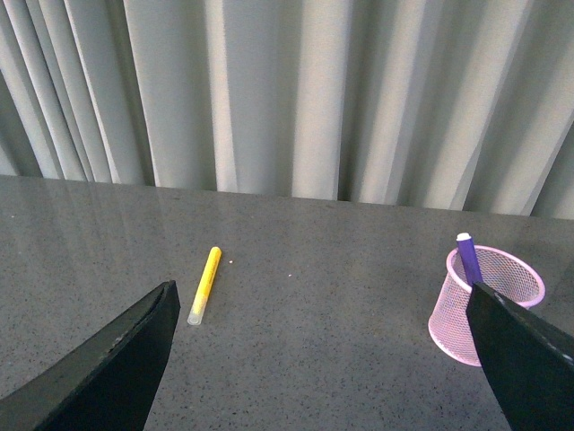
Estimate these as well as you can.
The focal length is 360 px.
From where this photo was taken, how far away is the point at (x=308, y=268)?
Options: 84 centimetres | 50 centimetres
50 centimetres
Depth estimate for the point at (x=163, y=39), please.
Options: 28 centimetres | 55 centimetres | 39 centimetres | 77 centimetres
55 centimetres
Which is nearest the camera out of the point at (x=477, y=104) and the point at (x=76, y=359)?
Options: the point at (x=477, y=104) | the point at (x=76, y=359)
the point at (x=76, y=359)
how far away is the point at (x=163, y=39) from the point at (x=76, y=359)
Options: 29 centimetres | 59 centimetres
59 centimetres
